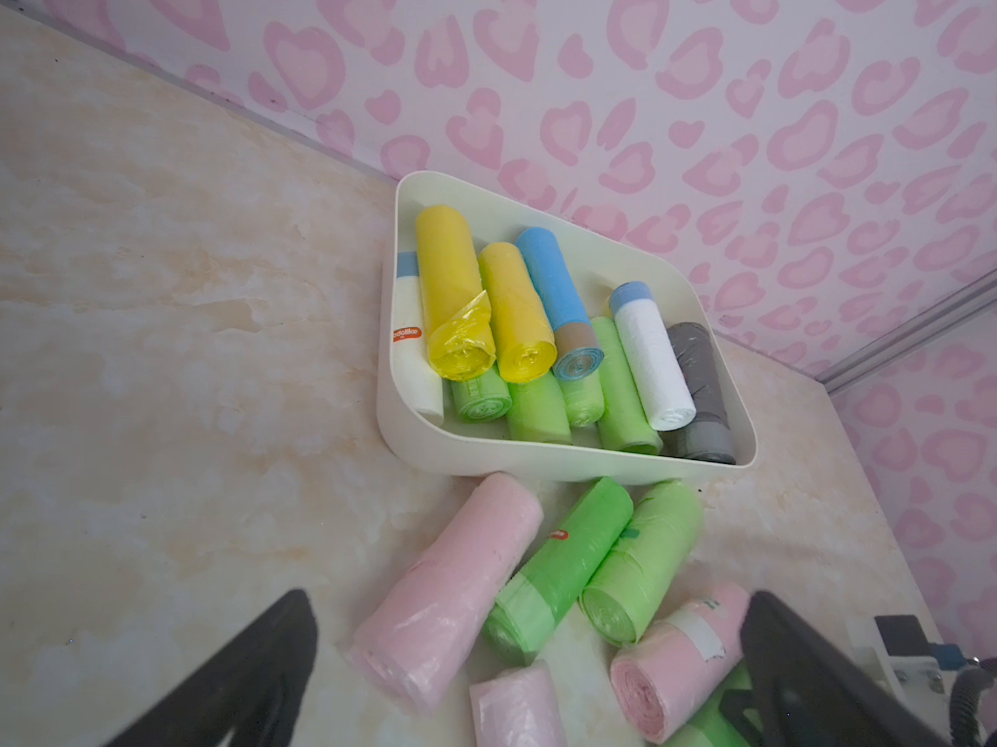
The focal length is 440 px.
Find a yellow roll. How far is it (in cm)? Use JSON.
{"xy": [456, 299], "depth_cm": 32.7}
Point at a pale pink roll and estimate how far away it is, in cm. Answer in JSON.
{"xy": [412, 642], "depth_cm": 23.1}
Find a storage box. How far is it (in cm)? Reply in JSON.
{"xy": [456, 449], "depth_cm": 28.6}
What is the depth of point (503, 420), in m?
0.39
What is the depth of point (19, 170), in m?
0.30
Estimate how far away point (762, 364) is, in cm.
69.0
